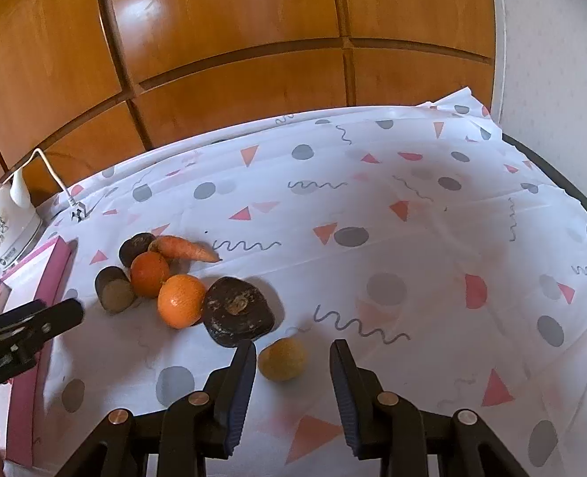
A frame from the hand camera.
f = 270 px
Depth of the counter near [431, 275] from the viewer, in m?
~0.196 m
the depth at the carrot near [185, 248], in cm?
~22.7 cm
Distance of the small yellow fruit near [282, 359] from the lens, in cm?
~14.3 cm
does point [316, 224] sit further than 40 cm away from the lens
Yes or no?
No
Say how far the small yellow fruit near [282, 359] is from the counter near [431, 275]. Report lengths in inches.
~5.3 in
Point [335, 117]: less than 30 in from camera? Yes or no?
Yes
